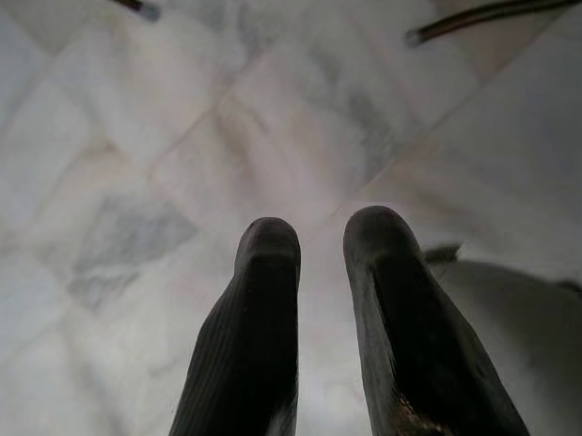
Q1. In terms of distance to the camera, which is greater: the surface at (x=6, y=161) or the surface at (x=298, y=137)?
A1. The surface at (x=6, y=161).

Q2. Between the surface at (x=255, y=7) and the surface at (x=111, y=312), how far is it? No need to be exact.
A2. 60 cm.

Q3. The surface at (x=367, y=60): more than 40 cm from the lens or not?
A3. Yes.

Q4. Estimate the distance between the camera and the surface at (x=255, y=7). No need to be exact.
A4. 66 cm.

